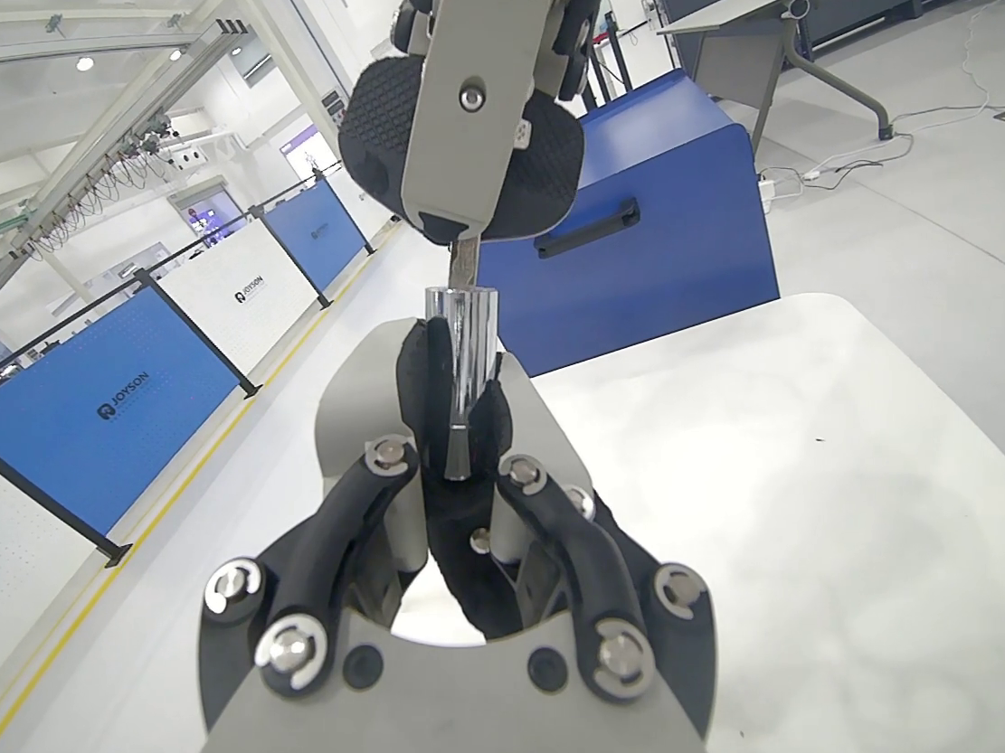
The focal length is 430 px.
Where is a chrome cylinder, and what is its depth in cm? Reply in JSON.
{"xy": [469, 311], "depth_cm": 11.3}
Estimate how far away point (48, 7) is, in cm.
353.1
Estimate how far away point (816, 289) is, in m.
1.375
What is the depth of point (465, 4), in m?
0.075
